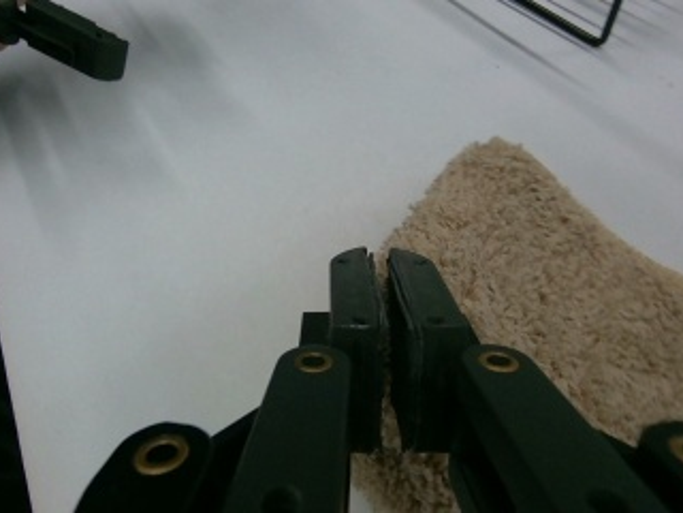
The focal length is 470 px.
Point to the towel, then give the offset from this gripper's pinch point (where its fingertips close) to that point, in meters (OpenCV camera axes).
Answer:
(566, 289), offset (0.074, 0.006, 0.057)

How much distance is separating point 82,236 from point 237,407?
4.92 inches

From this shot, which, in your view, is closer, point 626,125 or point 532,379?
point 532,379

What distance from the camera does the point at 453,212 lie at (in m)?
0.186

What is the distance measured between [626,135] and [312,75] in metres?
0.163

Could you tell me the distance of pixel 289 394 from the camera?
6.3 centimetres

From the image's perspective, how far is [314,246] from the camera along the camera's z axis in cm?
20.6

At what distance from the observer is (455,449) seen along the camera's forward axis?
7.5 cm

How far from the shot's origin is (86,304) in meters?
0.208

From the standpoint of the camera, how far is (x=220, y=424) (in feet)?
0.568

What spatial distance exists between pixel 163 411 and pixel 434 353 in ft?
0.459

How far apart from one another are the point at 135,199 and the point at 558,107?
0.708 ft

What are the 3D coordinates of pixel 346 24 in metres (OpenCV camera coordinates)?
(0.003, -0.142, 0.283)

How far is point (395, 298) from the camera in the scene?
0.092 meters

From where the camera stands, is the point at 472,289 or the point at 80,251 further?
the point at 80,251

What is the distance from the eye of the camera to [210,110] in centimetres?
26.3

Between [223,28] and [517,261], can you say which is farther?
[223,28]

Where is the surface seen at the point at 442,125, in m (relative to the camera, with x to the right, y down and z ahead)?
(0.050, -0.065, 0.231)
